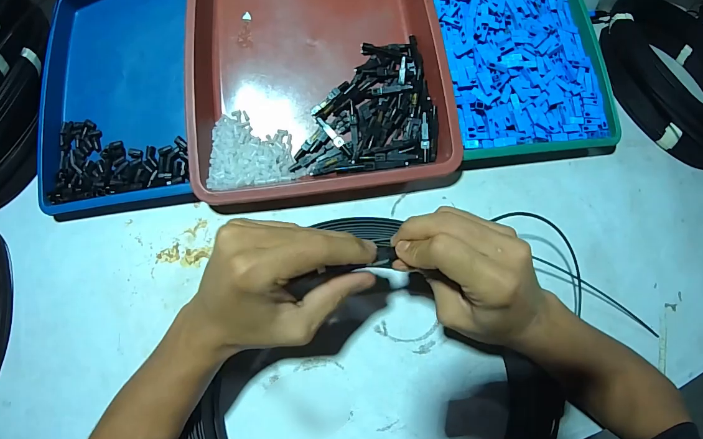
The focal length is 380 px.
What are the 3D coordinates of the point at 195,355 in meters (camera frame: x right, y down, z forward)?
(-0.103, 0.092, 0.229)

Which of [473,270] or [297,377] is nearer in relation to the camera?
[473,270]

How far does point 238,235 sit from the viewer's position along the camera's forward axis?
21.2cm

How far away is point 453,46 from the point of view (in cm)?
39.0

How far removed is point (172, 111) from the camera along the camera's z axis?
15.48 inches

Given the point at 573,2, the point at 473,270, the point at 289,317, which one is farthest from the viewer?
the point at 573,2

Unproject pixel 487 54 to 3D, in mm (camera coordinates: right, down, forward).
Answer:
(158, -188, 392)

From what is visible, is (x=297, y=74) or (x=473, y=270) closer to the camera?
(x=473, y=270)

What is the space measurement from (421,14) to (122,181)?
0.378 meters

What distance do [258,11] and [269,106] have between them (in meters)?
0.125

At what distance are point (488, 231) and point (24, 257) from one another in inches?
20.63

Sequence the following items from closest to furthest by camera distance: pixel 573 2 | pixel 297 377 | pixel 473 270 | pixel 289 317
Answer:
pixel 473 270
pixel 289 317
pixel 297 377
pixel 573 2

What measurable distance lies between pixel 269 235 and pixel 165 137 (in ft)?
0.843

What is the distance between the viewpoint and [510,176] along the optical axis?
39.7 centimetres

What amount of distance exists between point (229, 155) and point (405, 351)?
0.255 m

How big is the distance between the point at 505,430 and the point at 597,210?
260mm

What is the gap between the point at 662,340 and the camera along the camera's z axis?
0.991 ft

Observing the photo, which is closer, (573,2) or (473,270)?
(473,270)

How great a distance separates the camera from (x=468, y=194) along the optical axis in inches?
15.30

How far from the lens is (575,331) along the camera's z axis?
24.0 cm

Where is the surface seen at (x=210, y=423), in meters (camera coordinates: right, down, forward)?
(-0.115, 0.169, 0.267)

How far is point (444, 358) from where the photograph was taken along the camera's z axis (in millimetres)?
320

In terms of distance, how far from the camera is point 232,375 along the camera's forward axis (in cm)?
31.2
